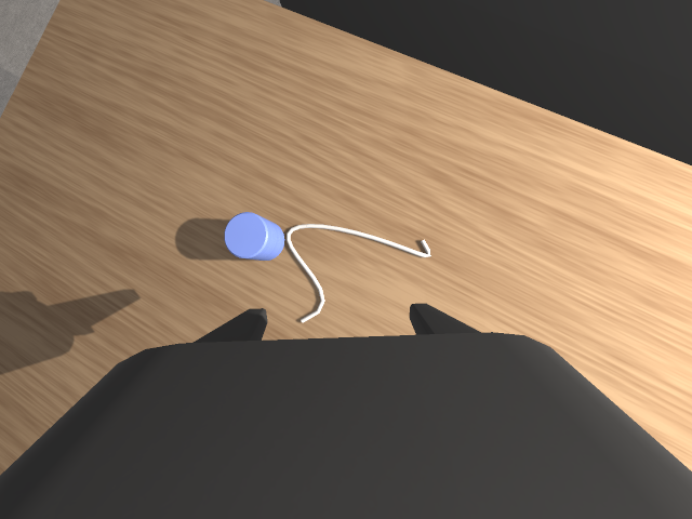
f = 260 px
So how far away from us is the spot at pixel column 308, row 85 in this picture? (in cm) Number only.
30
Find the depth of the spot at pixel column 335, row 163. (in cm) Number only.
29
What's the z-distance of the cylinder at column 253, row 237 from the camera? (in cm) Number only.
25
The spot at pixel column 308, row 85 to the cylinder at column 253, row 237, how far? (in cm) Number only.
19
